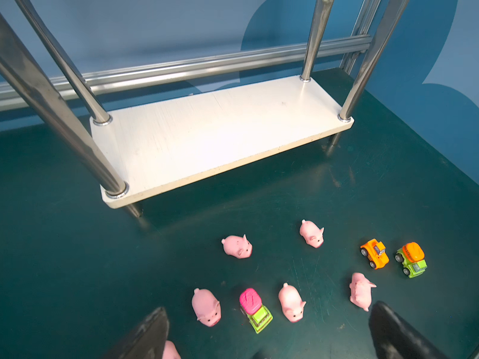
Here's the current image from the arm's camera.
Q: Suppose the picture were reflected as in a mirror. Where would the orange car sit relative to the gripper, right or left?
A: left
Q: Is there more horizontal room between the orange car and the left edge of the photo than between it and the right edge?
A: yes
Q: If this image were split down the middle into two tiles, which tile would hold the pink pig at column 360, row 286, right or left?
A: right
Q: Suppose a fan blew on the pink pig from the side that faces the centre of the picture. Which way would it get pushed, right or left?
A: right
